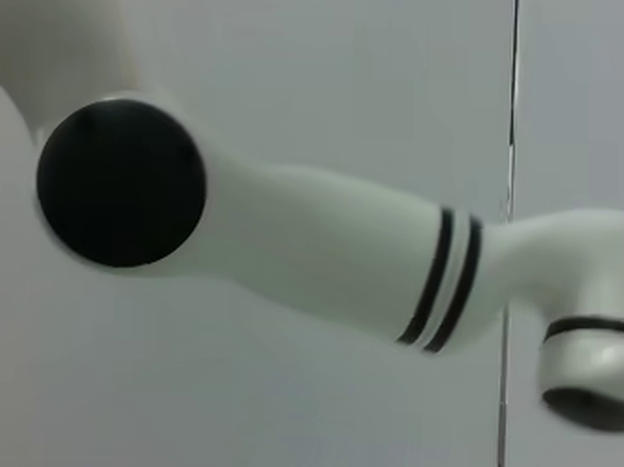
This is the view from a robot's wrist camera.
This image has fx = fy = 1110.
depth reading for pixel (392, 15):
80.6 centimeters.
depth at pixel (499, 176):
79.5 centimeters.
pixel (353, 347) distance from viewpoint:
79.3 centimeters.
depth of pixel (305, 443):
78.9 centimeters.
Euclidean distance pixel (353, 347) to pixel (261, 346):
6.6 centimeters.
